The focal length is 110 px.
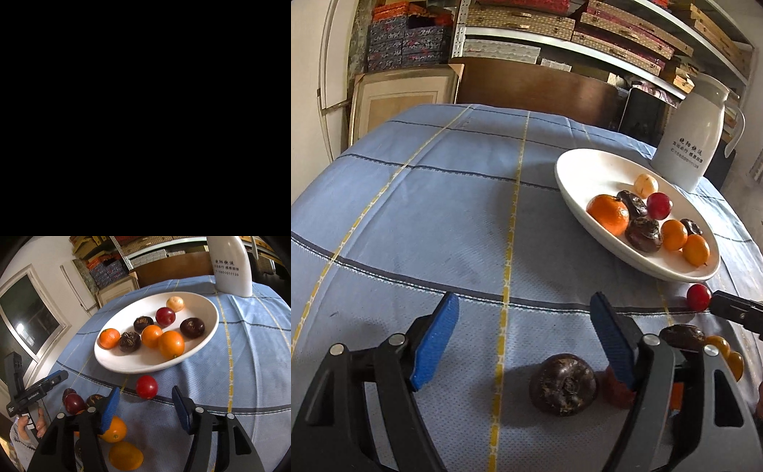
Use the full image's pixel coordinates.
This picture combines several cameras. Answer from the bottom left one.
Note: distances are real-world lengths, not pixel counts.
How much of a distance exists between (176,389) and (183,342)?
0.211ft

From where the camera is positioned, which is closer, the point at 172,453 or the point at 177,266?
the point at 172,453

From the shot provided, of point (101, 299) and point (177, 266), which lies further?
point (101, 299)

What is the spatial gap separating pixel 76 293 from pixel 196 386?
1.59 m

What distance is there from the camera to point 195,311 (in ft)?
0.69

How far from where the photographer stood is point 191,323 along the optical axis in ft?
0.53

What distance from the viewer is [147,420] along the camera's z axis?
125 millimetres

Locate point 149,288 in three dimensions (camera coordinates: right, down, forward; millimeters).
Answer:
(18, -361, 486)

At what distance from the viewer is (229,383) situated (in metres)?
0.11

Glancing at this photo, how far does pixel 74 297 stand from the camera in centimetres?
103.6

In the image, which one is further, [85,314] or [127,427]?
[85,314]

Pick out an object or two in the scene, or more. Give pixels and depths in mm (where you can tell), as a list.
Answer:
- window [25,308]
- plum [74,403]: 146 mm
- white jug [231,266]
- red cherry tomato [147,387]: 129 mm
- white oval plate [205,341]: 119 mm

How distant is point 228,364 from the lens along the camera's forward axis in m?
0.12

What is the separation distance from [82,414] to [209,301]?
0.26 metres

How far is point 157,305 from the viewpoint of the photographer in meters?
0.28

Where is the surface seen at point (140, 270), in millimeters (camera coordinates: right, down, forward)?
(-60, -937, 901)

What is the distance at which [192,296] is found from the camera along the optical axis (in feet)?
0.71

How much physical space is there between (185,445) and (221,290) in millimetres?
400
